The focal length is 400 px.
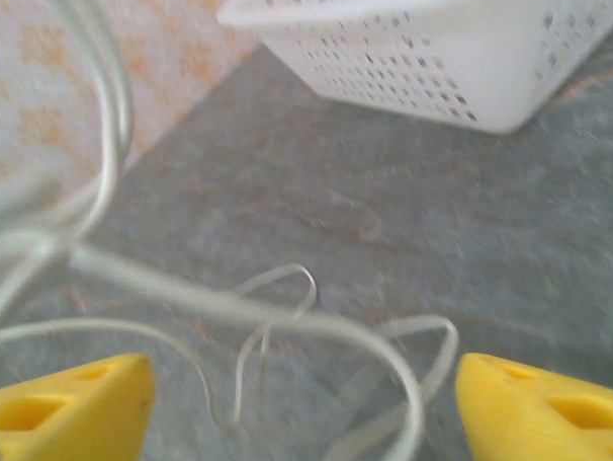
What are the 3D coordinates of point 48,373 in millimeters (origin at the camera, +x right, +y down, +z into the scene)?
(-201, 111, 305)

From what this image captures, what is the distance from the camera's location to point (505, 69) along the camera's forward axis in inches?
7.03

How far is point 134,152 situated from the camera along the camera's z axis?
553 millimetres

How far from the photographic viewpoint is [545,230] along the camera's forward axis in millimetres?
176

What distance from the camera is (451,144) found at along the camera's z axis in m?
0.241

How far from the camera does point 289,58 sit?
30.2cm

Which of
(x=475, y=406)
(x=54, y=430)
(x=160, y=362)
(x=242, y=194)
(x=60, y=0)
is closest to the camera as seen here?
(x=54, y=430)

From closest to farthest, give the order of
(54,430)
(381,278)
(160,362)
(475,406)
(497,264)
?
(54,430) → (475,406) → (497,264) → (381,278) → (160,362)

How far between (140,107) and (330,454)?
521mm

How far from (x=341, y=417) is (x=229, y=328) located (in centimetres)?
9.4

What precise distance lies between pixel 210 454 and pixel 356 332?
0.091 metres

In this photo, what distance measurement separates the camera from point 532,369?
81mm

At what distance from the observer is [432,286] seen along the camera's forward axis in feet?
0.614

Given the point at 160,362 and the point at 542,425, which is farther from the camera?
the point at 160,362

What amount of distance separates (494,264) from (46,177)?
53.4cm

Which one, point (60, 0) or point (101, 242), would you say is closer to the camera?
point (101, 242)

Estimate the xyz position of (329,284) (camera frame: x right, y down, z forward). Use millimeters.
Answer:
(13, 30, 220)

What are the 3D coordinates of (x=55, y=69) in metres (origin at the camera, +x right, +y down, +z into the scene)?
(-0.306, -0.196, 0.472)

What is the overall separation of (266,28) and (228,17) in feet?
0.205

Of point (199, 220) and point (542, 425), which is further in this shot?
point (199, 220)

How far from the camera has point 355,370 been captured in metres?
0.180

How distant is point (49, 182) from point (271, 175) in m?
0.353

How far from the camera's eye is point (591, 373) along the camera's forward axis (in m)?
0.136
